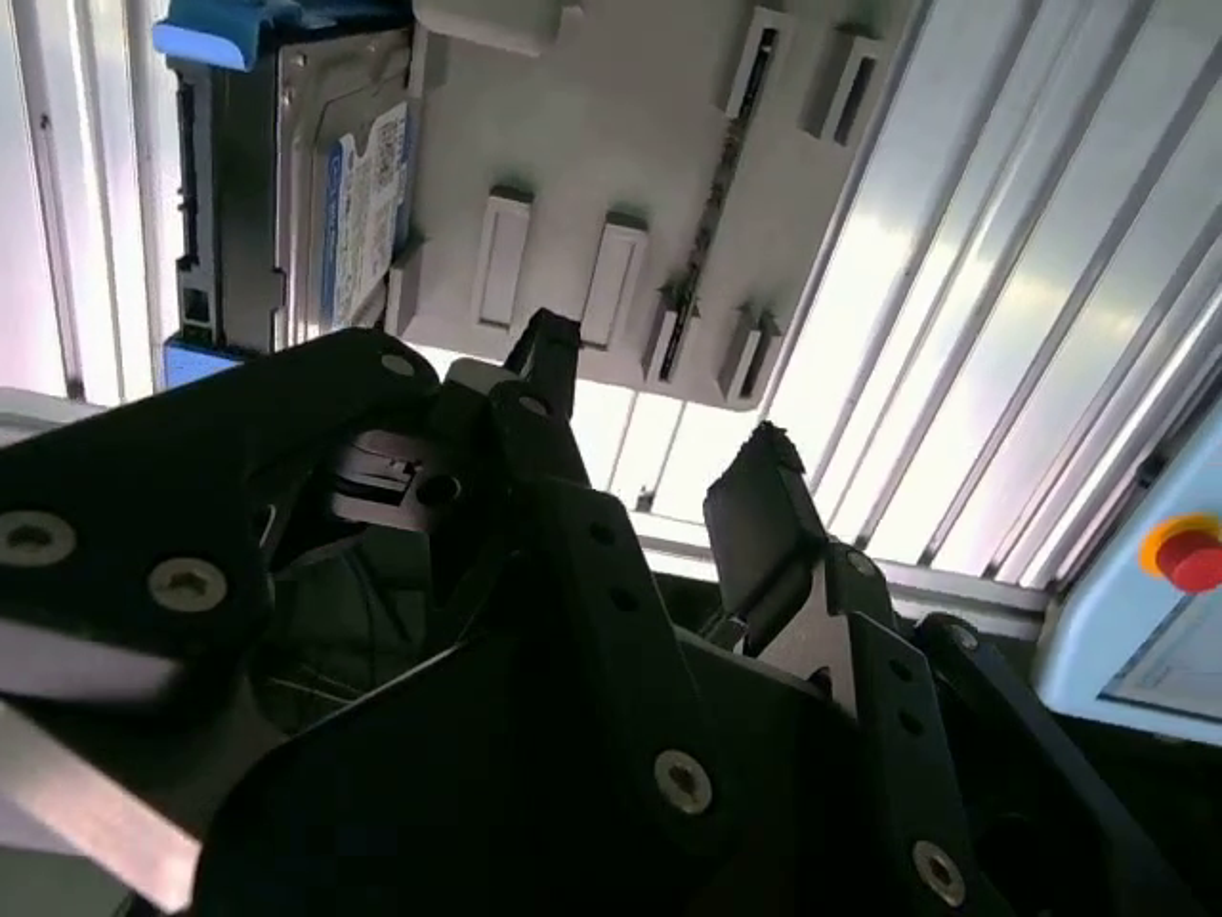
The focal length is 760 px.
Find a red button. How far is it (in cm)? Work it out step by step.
Position in the image: (1190, 554)
Edges: (1189, 532), (1189, 593)
Size in pixels = 593 - 532 = 61 px
Real size ≈ 2.9 cm
Depth = focal length * real size / size in pixels = 760 * 2.9 / 61 = 36.1 cm
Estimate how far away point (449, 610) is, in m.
0.098
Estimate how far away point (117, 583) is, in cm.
5.9
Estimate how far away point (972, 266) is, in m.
0.327
